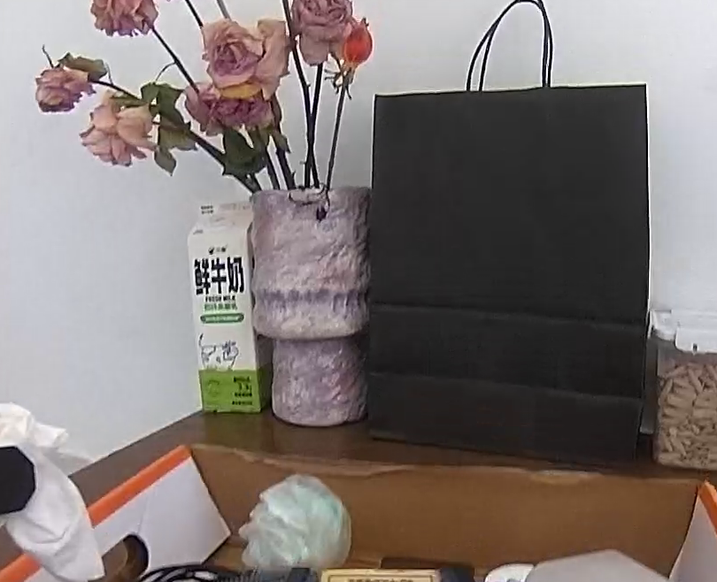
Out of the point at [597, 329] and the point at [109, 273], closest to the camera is the point at [597, 329].
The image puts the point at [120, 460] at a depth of 0.591 m.
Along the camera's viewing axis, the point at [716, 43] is 0.548 m out.
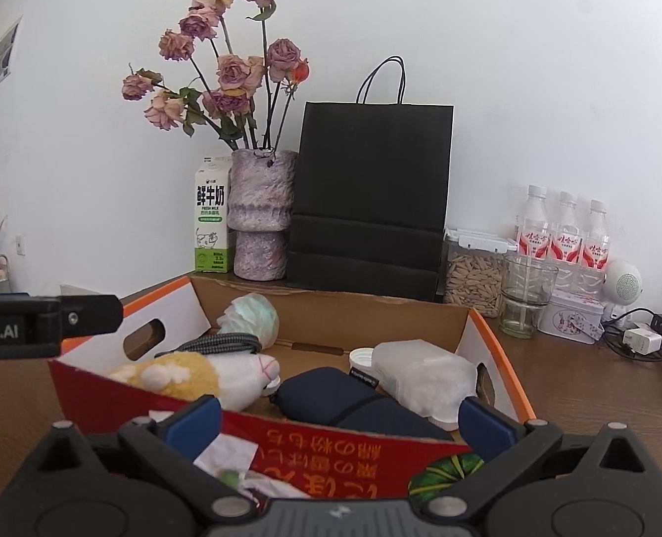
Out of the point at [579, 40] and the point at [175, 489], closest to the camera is the point at [175, 489].
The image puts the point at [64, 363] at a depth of 0.196 m.
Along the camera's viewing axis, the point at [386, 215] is 0.572 m out.
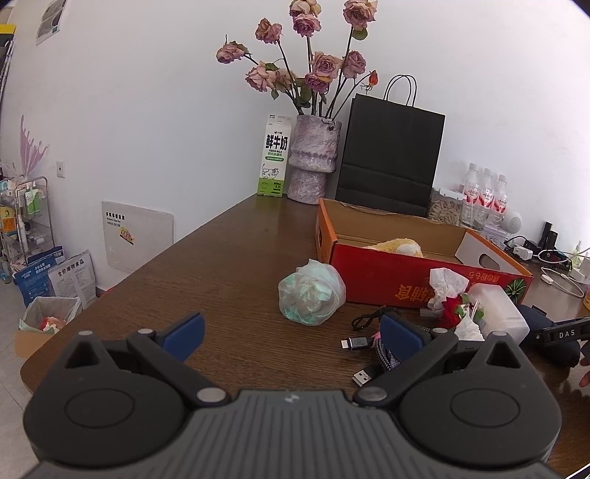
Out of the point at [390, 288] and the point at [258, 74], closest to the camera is the point at [390, 288].
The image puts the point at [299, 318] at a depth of 0.264 m.
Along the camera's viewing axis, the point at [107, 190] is 0.999 m out.
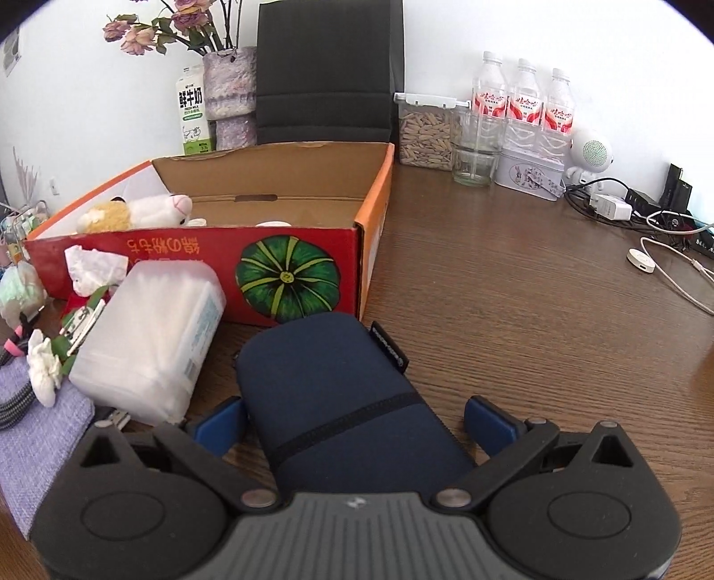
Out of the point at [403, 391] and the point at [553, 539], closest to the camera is the point at [553, 539].
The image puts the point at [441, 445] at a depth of 0.114 m.
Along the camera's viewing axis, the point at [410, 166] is 0.507 m out.
